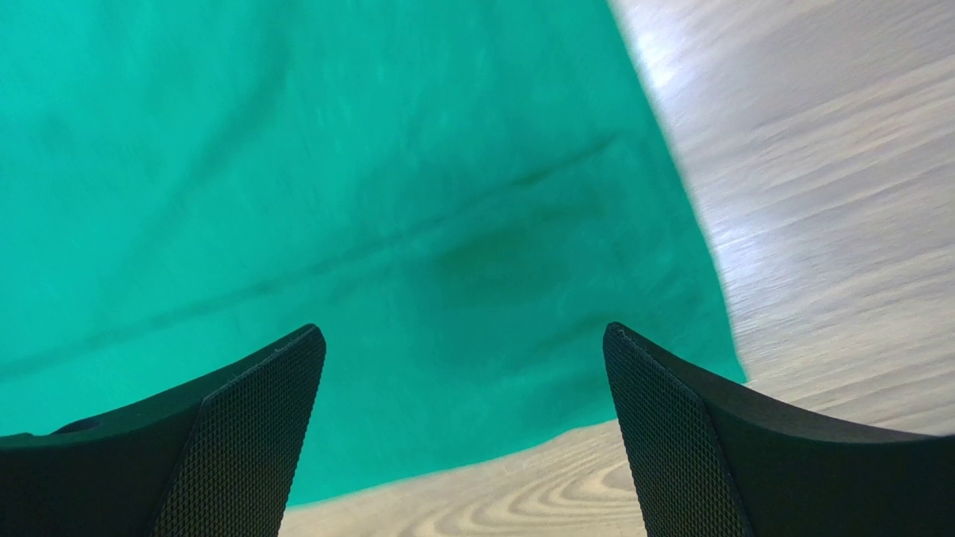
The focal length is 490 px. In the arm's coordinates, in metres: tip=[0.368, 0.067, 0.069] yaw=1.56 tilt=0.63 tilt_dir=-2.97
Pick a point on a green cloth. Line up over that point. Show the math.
Green cloth: at (376, 168)
Going straight down, the gripper lands at: (485, 286)
Error right in the image ≈ -0.044 m
Error up in the image ≈ 0.050 m
Image right, in the arm's axes = (cos(yaw), sin(yaw)) = (cos(1.56), sin(1.56)) = (0.011, 1.000)
Image up, in the arm's axes = (-sin(yaw), cos(yaw)) = (-1.000, 0.011)
Move = error right × image right + error up × image up = -0.044 × (0.011, 1.000) + 0.050 × (-1.000, 0.011) = (-0.050, -0.043) m
Goal = tip + move = (0.368, 0.067) + (-0.050, -0.043) = (0.318, 0.024) m
Length of the move = √((-0.050)² + (-0.043)²) = 0.066 m
Lined up to begin with (within 0.02 m)? 0.066 ≥ 0.02, so no
